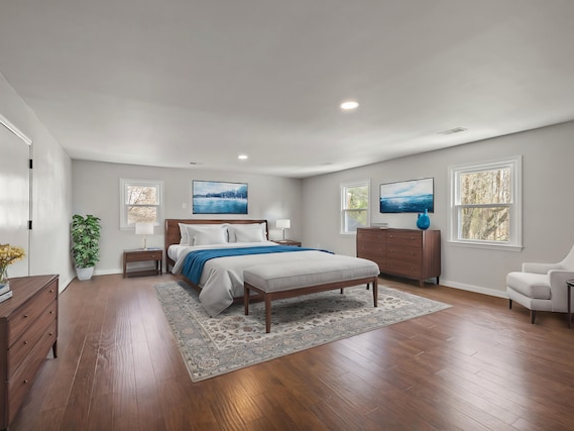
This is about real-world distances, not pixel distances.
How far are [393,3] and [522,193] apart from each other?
148 inches

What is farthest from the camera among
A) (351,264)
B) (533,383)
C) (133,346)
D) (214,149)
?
(214,149)

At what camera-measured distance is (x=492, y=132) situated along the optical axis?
412 centimetres

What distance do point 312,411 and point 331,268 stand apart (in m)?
1.88

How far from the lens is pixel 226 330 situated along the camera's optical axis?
3.07m

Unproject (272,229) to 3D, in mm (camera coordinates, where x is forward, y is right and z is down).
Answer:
(8123, -383, 384)

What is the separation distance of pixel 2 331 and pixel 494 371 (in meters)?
3.16

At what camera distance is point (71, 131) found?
3943 mm

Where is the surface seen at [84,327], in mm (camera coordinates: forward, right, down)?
(3161, -2142, 1183)

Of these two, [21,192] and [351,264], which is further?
[351,264]

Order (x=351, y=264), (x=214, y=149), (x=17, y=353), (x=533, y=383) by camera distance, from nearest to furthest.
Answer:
1. (x=17, y=353)
2. (x=533, y=383)
3. (x=351, y=264)
4. (x=214, y=149)

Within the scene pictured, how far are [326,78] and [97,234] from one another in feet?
17.5

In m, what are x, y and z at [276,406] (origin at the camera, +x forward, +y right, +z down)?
(1.88, -0.06, 1.19)

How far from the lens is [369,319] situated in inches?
135

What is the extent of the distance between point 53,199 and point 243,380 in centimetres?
386

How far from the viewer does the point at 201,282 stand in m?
4.08

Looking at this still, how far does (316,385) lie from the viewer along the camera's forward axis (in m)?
2.11

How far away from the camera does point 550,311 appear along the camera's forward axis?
338cm

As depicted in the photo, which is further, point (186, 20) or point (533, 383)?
point (533, 383)

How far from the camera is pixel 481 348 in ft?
8.81

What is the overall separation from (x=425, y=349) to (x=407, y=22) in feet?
8.35

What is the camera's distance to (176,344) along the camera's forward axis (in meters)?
2.76

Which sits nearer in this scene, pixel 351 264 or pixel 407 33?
pixel 407 33
